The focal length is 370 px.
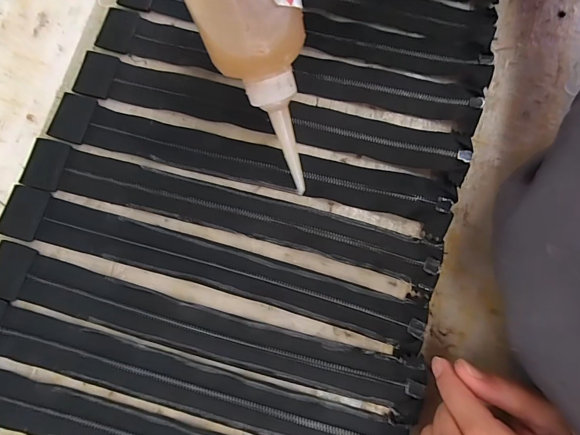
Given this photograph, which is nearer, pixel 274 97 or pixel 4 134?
pixel 274 97

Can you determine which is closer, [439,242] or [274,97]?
[274,97]

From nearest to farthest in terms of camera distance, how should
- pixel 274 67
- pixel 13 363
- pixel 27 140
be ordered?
pixel 274 67, pixel 13 363, pixel 27 140

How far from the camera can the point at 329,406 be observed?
23.9cm

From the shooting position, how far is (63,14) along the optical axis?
293mm

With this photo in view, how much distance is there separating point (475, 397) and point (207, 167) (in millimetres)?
220

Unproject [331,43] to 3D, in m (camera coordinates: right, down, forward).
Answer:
(0.033, -0.138, 0.295)

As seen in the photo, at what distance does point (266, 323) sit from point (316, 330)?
0.034m

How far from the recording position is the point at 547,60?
0.289 m

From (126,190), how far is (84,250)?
0.164ft

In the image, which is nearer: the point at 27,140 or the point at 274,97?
the point at 274,97

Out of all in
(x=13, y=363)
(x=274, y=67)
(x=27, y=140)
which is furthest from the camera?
(x=27, y=140)

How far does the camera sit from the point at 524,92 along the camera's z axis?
0.933ft

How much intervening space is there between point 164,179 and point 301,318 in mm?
138

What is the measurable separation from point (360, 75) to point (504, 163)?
0.126m

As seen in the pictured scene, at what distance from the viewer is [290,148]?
0.249 metres

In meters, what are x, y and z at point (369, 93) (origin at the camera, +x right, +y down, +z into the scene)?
(0.061, -0.095, 0.285)

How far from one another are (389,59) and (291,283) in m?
0.188

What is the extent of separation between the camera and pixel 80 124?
0.892ft

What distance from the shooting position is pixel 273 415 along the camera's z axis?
0.779 ft

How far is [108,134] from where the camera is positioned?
272 millimetres

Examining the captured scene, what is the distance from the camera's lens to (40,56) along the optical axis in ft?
0.932

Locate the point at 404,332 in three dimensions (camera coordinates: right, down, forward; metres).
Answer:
(0.076, 0.076, 0.245)
